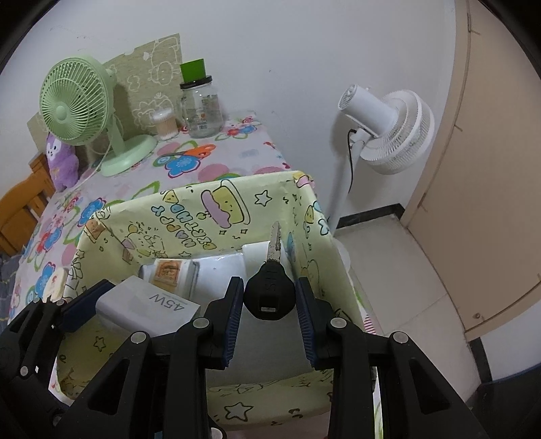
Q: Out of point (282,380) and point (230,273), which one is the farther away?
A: point (230,273)
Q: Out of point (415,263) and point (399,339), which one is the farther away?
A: point (415,263)
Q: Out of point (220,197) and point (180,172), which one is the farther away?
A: point (180,172)
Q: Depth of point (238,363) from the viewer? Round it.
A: 0.15 m
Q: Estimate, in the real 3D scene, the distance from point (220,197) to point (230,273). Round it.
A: 0.08 m
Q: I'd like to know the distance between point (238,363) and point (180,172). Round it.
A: 0.32 m
